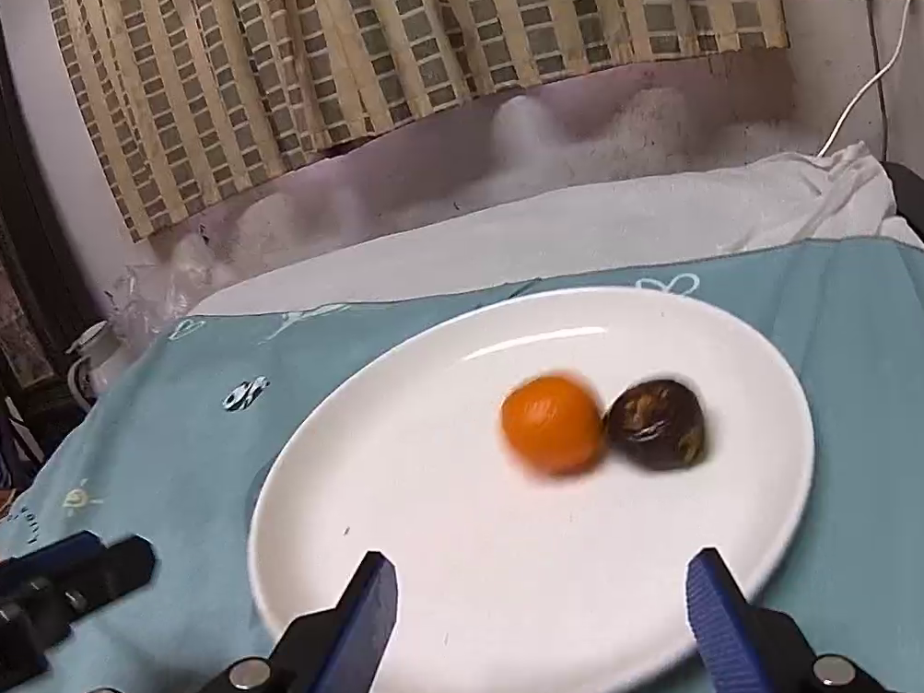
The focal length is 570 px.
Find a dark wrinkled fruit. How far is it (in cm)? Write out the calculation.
Position in the image: (652, 424)
Opposite edges: (605, 423), (704, 423)
Apparent span = 704 - 605 = 99 px
Real span ~ 4.2 cm
Distance = focal length * real span / apparent span = 570 * 4.2 / 99 = 24.2 cm
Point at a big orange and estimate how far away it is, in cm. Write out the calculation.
Position in the image: (550, 416)
Opposite edges: (542, 376), (561, 473)
Apparent span = sqrt((561 - 542)**2 + (473 - 376)**2) = 99 px
Real span ~ 4.3 cm
Distance = focal length * real span / apparent span = 570 * 4.3 / 99 = 24.8 cm
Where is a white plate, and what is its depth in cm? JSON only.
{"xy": [540, 594], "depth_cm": 21.2}
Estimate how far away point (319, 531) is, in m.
0.26
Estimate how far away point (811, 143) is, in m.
0.88
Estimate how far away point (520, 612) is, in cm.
20.7
